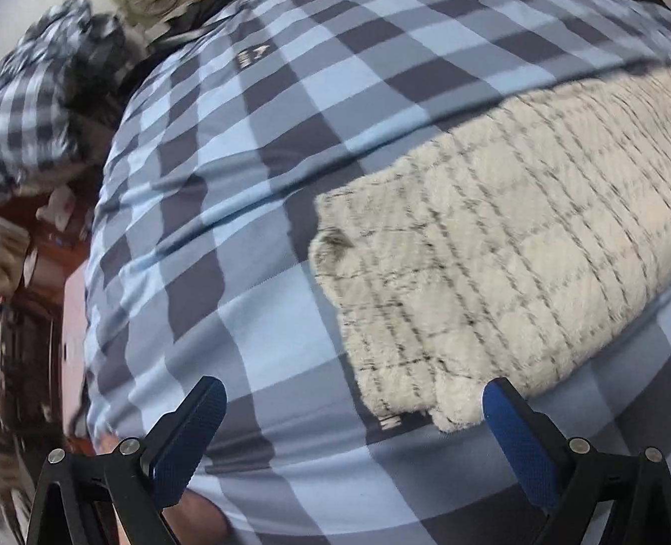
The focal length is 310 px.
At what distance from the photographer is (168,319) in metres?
0.265

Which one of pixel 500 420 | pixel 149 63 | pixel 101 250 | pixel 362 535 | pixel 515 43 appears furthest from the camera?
pixel 149 63

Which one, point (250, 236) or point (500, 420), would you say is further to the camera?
point (250, 236)

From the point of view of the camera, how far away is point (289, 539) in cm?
17.8

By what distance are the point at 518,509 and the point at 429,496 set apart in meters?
0.066

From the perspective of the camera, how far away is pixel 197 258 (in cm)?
27.7

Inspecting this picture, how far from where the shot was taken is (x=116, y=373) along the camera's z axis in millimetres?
272

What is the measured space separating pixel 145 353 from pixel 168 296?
6.6cm

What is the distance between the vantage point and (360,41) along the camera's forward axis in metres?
0.315

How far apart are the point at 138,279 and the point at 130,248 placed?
0.193 ft

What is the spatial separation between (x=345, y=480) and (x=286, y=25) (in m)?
0.620

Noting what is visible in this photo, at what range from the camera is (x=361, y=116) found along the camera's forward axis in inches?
10.46

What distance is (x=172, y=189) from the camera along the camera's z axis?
0.330 meters

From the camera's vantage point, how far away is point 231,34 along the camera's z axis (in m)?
0.466

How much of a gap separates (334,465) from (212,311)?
0.158 metres

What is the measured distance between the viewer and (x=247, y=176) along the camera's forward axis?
11.27 inches

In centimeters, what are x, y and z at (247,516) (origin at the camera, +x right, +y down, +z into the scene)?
(-8.0, 20.8, 19.5)

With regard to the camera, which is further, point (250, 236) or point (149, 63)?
point (149, 63)

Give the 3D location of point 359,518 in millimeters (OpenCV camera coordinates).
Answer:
(14, 175, 168)

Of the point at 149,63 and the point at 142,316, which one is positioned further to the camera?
the point at 149,63

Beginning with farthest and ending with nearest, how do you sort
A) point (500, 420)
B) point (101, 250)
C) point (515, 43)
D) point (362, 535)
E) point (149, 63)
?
point (149, 63) > point (101, 250) > point (515, 43) > point (362, 535) > point (500, 420)

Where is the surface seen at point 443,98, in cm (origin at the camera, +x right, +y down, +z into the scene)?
(9.7, -16.5, 24.2)

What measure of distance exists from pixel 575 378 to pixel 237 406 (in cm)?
24.8
